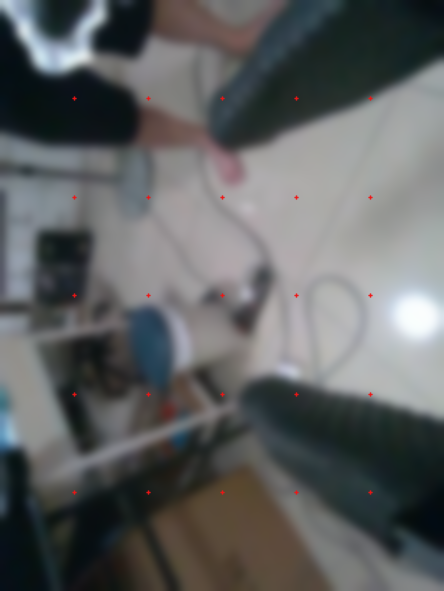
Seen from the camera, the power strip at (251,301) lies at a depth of one hundred twenty-two centimetres.
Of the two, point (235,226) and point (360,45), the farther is point (235,226).
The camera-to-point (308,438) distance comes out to seven centimetres.
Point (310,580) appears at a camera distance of one hundred nine centimetres.
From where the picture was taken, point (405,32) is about six centimetres away.
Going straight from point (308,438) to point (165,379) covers one hundred fourteen centimetres.
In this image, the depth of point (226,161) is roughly one hundred twenty-four centimetres.
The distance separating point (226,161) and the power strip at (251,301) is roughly forty-seven centimetres.
